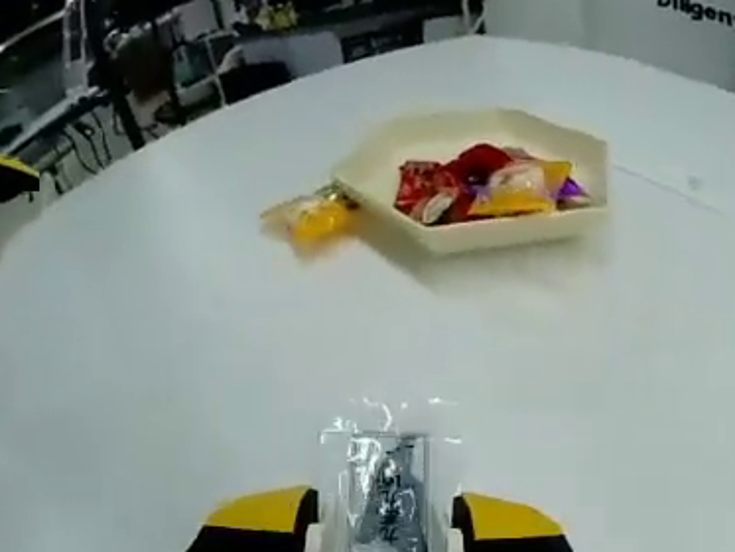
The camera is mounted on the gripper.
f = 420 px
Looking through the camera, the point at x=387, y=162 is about 13.9 inches away.
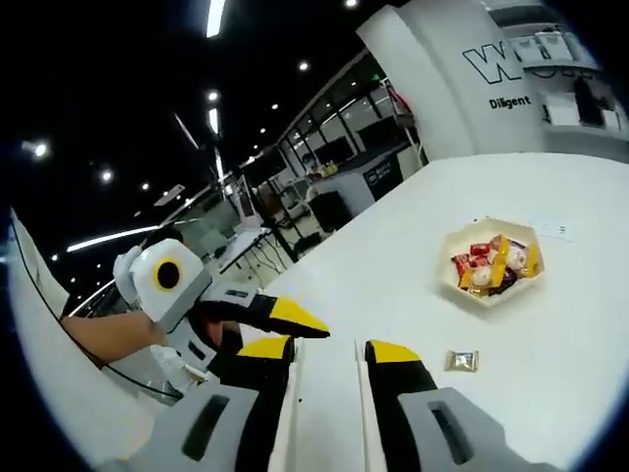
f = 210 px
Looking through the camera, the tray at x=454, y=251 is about 14.1 inches away.
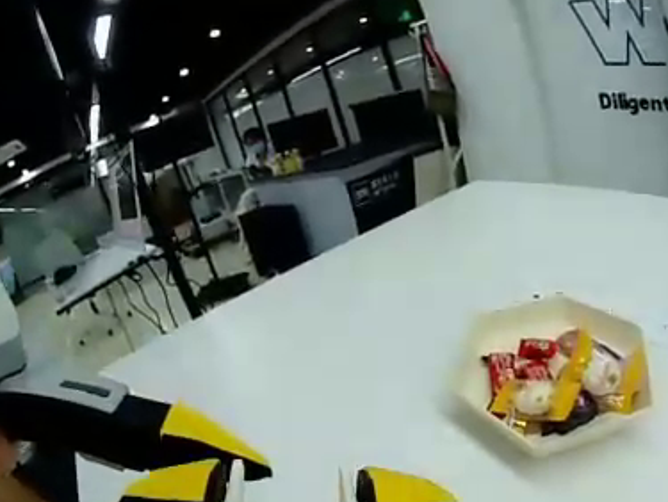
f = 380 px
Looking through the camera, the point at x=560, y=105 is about 81.7 inches away.
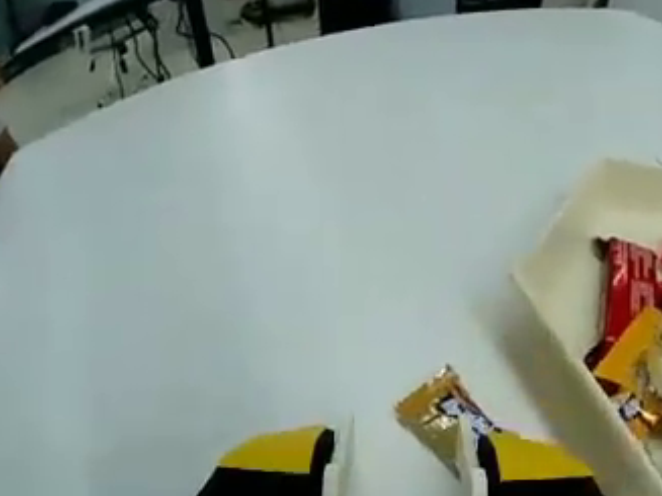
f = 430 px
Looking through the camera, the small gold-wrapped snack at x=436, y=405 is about 6.0 inches away.
